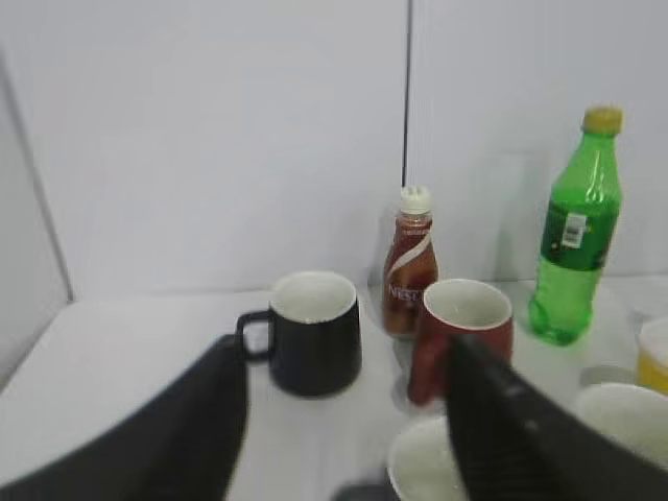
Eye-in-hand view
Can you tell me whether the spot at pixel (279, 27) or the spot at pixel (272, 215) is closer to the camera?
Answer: the spot at pixel (279, 27)
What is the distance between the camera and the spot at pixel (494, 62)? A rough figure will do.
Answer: around 0.53 metres
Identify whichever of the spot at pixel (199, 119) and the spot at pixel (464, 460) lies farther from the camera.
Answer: the spot at pixel (199, 119)
